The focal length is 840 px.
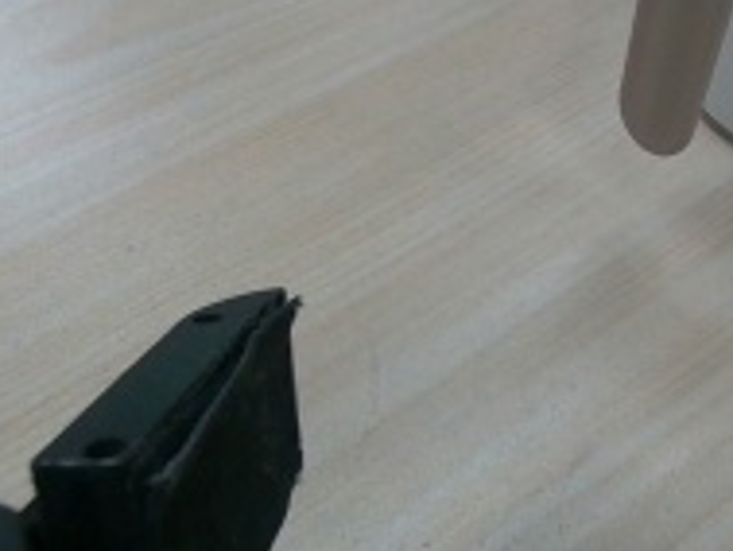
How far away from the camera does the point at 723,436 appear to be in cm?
14.2

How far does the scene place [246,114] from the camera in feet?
0.677

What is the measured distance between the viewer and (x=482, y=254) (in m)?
0.174

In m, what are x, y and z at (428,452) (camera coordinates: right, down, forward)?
(0.011, 0.031, 0.149)

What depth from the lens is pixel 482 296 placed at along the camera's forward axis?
167mm

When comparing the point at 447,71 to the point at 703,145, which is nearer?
the point at 703,145

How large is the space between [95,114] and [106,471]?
159 mm

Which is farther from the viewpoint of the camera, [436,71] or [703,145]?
[436,71]

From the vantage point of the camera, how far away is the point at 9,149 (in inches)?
8.18

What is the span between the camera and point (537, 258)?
17.1 cm

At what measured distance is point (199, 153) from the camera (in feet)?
0.657

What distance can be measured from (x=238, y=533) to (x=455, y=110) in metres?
0.137

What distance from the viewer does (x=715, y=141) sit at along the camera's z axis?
18.4 centimetres

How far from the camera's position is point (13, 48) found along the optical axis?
0.230 m

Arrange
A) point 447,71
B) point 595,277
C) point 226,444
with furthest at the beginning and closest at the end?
point 447,71 → point 595,277 → point 226,444

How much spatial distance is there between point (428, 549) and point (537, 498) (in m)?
0.020

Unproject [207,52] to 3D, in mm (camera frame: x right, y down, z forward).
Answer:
(-38, -56, 222)

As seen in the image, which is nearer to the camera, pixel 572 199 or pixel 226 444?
pixel 226 444

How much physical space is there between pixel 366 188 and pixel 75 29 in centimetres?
9.6

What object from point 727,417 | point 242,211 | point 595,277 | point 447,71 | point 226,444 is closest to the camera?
point 226,444

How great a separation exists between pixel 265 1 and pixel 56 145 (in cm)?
6.6

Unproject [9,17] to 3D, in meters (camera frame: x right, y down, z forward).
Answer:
(-0.090, -0.067, 0.238)

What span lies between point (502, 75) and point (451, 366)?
0.083 meters
